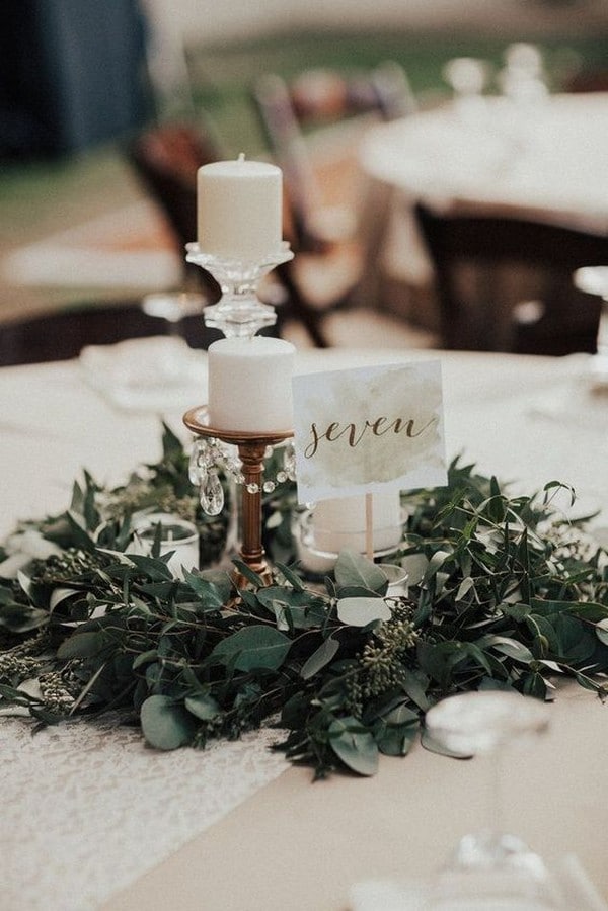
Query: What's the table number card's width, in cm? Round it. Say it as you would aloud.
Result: fourteen centimetres
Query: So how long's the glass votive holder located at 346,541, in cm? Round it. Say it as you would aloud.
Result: ten centimetres
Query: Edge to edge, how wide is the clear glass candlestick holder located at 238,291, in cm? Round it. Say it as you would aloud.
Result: nine centimetres
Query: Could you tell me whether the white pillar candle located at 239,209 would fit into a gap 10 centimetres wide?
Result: yep
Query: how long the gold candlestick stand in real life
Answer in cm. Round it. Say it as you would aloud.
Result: seventeen centimetres
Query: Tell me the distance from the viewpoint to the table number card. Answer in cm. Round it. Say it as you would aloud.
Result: one hundred sixty-seven centimetres
